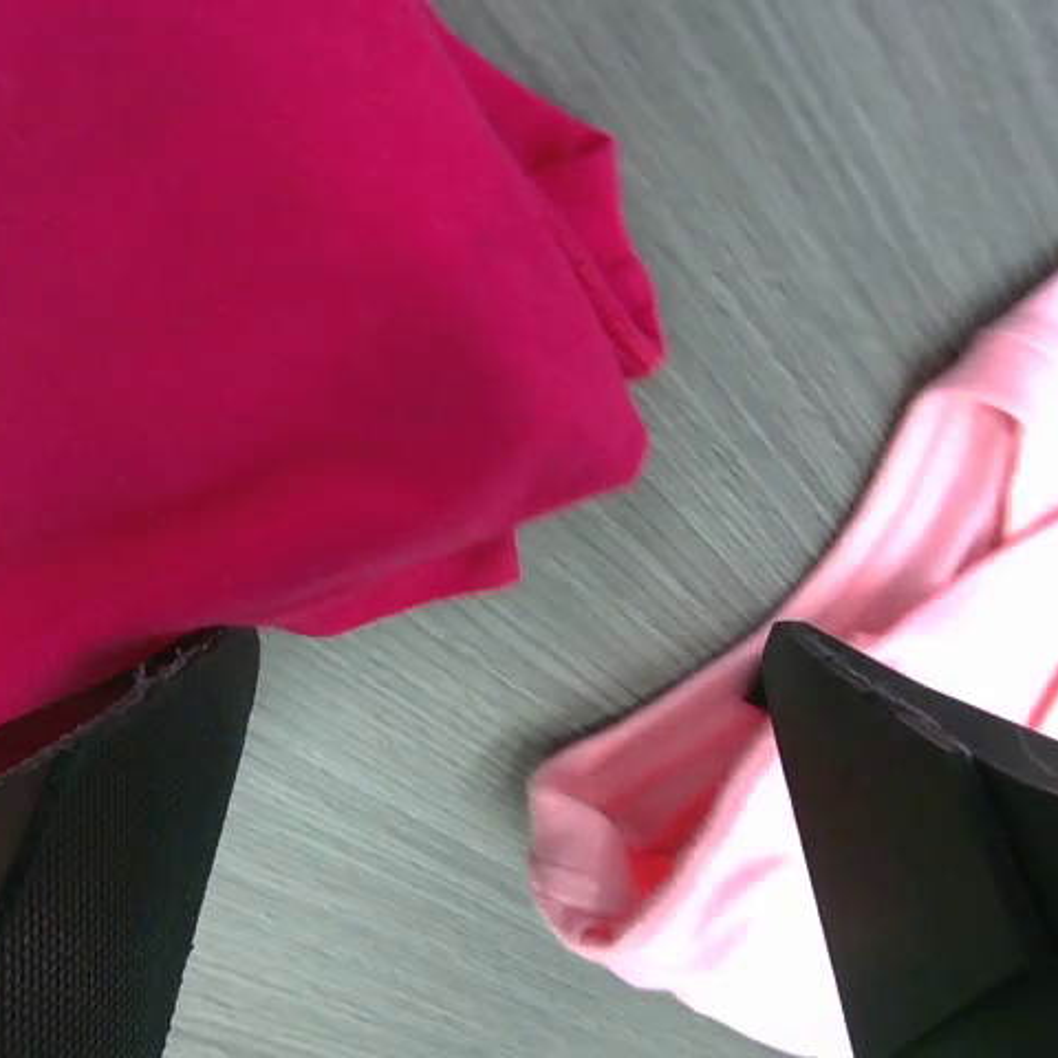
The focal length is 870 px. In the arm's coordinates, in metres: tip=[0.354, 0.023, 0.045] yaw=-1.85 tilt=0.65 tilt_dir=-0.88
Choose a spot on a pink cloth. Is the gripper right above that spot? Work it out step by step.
Pink cloth: at (1037, 556)
Spot straight below the gripper: (483, 601)
Offset right in the picture ~ 0.162 m
Offset up in the picture ~ -0.018 m (measured parallel to the ground, though from here the point appears above the landing spot)
Picture right, in the arm's axes = (cos(yaw), sin(yaw)) = (cos(-1.85), sin(-1.85)) = (-0.276, -0.961)
Picture up, in the arm's axes = (-sin(yaw), cos(yaw)) = (0.961, -0.276)
Move = offset right * picture right + offset up * picture up = 0.162 * (-0.276, -0.961) + (-0.018) * (0.961, -0.276) = (-0.062, -0.151) m
Target = tip + move = (0.354, 0.023) + (-0.062, -0.151) = (0.292, -0.128) m
Length of the move = sqrt((-0.062)**2 + (-0.151)**2) = 0.163 m
Lined up (within 0.02 m)? 0.163 >= 0.02, so no
